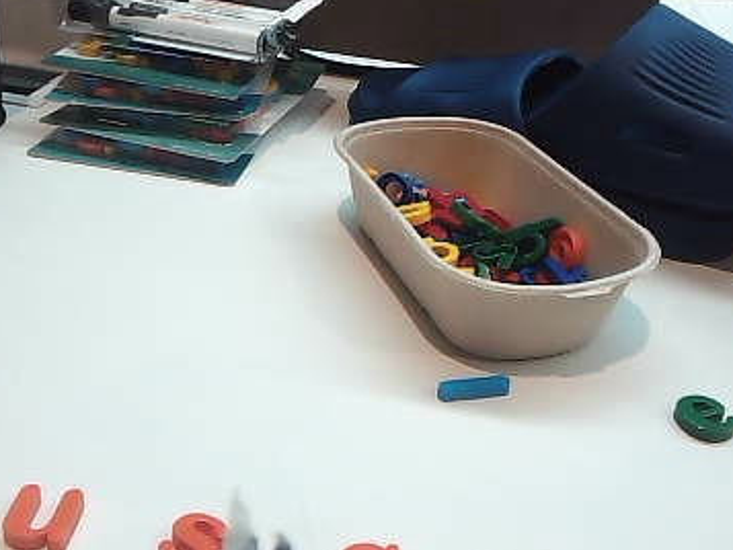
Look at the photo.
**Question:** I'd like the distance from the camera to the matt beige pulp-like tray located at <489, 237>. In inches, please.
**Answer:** Somewhere near 19.2 in.

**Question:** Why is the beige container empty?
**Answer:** It isn't; it has colourful pieces in it.

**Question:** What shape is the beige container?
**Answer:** It is an elongated, open-topped tub with rounded ends.

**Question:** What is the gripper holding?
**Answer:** Nothing is visibly held, though a blurry grey tip at the bottom edge is right beside an orange-red letter.

